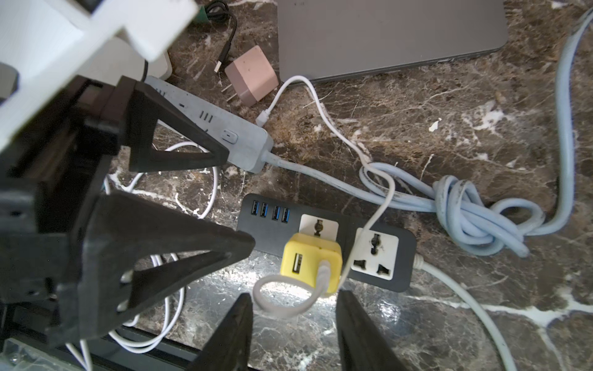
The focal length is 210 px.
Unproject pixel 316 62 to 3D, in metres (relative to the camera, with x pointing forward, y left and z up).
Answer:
(0.219, -0.022, 0.120)

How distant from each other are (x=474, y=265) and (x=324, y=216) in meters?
0.140

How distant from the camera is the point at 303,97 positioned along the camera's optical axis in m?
0.233

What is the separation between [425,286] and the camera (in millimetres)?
192

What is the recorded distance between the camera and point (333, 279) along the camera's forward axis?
141 millimetres

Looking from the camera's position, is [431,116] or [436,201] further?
[431,116]

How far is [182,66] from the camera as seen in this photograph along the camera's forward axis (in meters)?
0.272

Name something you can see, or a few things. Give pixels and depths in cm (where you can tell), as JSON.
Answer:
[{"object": "pink adapter", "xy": [251, 77], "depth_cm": 21.9}, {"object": "yellow cube", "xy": [309, 264], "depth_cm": 14.4}, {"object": "knotted cord", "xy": [465, 218]}, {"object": "black power strip", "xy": [273, 234], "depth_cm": 19.4}]

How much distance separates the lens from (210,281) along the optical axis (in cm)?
23.6

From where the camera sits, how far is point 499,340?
173mm

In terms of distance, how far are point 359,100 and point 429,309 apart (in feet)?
0.654

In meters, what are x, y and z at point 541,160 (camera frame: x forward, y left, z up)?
(0.182, -0.217, 0.019)

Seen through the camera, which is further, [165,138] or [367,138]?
[165,138]

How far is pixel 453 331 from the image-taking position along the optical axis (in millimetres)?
184

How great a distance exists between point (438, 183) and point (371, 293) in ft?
0.370

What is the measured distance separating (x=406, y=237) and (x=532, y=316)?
123 mm

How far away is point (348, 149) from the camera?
0.714ft
